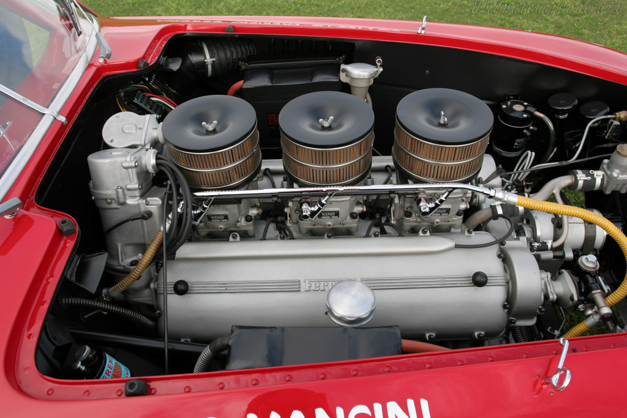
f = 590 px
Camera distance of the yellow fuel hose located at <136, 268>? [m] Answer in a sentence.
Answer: In camera coordinates, the yellow fuel hose located at <136, 268> has a depth of 1.002 m.
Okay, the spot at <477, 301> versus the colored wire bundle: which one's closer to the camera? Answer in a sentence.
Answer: Between the spot at <477, 301> and the colored wire bundle, the one closer to the camera is the spot at <477, 301>.
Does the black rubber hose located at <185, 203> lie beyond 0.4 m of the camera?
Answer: Yes
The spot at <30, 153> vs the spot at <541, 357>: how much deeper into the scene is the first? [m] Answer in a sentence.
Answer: The depth gap between the spot at <541, 357> and the farther spot at <30, 153> is 0.144 m.
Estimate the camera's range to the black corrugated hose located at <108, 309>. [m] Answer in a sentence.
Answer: Looking through the camera, the black corrugated hose located at <108, 309> is about 1.012 m away.
